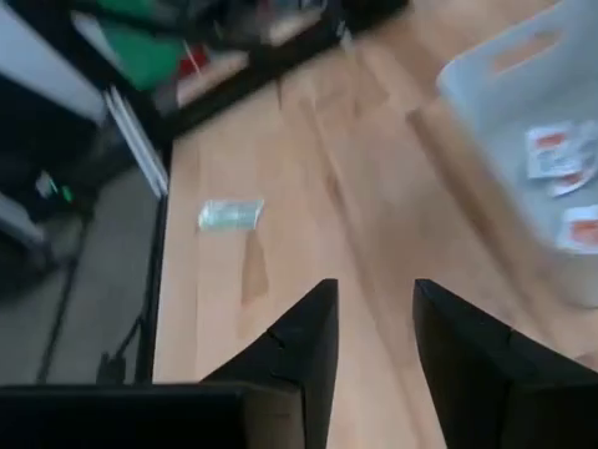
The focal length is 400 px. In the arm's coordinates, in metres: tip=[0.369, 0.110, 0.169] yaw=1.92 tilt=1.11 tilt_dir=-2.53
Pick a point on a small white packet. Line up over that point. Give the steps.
Small white packet: pixel (555, 160)
Where the gripper would land: (507, 429)
Gap right in the image ≈ 0.081 m
Gap up in the image ≈ 0.177 m
Image right, in the arm's axes = (cos(yaw), sin(yaw)) = (cos(1.92), sin(1.92)) = (-0.342, 0.940)
Image up, in the arm's axes = (-sin(yaw), cos(yaw)) = (-0.940, -0.342)
Move = gap right * image right + gap up * image up = 0.081 * (-0.342, 0.940) + 0.177 * (-0.940, -0.342) = (-0.194, 0.016) m
Target = tip + move = (0.369, 0.110) + (-0.194, 0.016) = (0.175, 0.126) m
Distance to move = sqrt((-0.194)^2 + 0.016^2) = 0.195 m
Lined up to begin with (within 0.02 m)? 0.195 >= 0.02, so no
